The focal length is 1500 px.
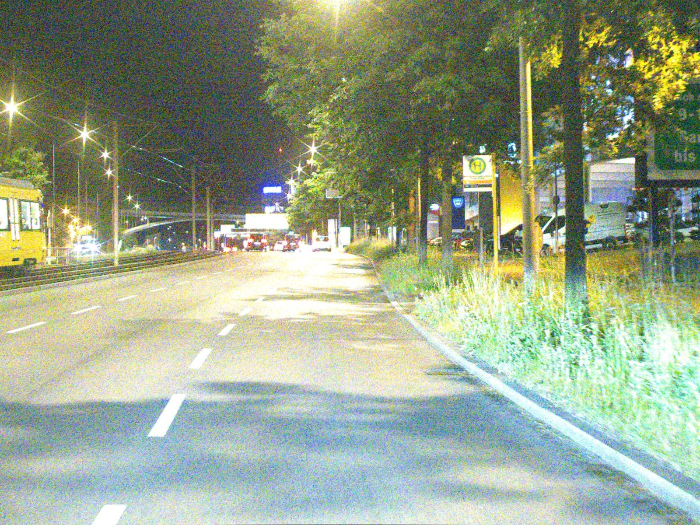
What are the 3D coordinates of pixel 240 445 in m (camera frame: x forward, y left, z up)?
(11.13, 0.81, -1.35)

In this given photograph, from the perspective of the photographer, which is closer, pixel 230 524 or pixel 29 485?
pixel 230 524

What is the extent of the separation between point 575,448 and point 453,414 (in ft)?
7.02

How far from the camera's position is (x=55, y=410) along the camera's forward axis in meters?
13.6

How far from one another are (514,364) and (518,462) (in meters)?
5.79

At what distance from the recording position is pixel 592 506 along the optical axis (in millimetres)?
8817

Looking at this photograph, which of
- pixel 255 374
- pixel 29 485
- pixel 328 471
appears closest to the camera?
pixel 29 485

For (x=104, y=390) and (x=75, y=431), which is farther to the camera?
(x=104, y=390)

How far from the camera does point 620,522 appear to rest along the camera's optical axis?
8.37 meters

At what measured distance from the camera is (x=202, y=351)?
66.6 feet

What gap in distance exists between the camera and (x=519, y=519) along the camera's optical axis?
8396 mm

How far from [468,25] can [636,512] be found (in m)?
31.1

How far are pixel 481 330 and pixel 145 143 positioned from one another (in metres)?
59.2

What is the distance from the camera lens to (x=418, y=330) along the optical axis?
25.5 m

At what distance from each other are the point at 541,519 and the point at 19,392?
7633 millimetres

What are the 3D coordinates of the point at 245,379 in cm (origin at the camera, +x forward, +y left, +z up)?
(1633, 114, -127)

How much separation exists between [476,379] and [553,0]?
6.21 m

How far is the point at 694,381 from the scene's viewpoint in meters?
10.9

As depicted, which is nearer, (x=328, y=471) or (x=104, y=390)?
(x=328, y=471)

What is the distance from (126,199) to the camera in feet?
253

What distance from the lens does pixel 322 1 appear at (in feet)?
122

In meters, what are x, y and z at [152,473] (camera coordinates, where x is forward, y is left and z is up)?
(9.81, 1.29, -1.37)

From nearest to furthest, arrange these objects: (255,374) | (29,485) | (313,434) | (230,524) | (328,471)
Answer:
(230,524) → (29,485) → (328,471) → (313,434) → (255,374)
